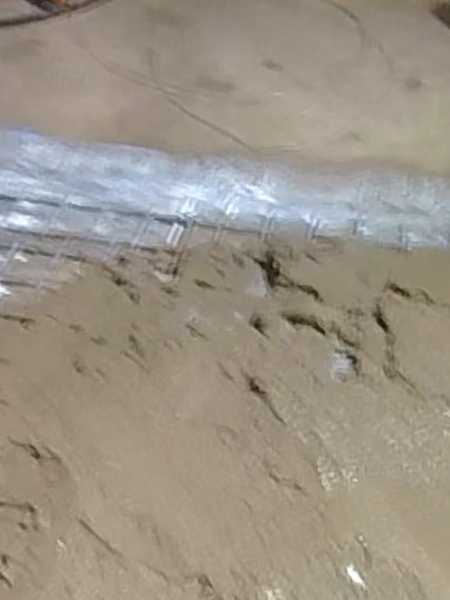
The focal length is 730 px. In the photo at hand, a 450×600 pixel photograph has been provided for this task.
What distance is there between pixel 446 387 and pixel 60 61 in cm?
82.7

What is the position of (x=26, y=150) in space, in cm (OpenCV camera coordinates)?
(-26.1, -19.9, 99.5)

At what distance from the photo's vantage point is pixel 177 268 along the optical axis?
82.3 cm

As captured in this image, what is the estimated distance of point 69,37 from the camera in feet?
3.990

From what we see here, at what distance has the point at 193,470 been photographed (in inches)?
25.31

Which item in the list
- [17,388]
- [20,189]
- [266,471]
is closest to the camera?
[266,471]

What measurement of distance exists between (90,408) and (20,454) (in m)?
0.070

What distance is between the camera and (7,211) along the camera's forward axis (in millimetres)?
932

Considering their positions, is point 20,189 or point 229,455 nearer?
point 229,455

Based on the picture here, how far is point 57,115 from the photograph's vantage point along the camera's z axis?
107.3 cm

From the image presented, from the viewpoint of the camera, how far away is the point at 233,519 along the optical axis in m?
0.611

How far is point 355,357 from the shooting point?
0.717m

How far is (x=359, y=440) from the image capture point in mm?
643

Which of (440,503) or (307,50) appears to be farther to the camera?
(307,50)

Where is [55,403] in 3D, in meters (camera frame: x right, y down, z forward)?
(-0.153, 0.095, 0.688)

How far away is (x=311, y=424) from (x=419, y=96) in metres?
0.577

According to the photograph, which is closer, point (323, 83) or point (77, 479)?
point (77, 479)

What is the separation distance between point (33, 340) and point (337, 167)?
437 mm

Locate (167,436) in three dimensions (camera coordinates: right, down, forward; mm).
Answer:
(-50, 123, 665)

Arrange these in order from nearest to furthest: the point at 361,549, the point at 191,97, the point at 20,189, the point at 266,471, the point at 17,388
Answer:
the point at 361,549, the point at 266,471, the point at 17,388, the point at 20,189, the point at 191,97

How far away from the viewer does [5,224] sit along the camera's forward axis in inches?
35.97

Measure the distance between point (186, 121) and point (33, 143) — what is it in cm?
20.6

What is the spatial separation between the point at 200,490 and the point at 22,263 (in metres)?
0.372
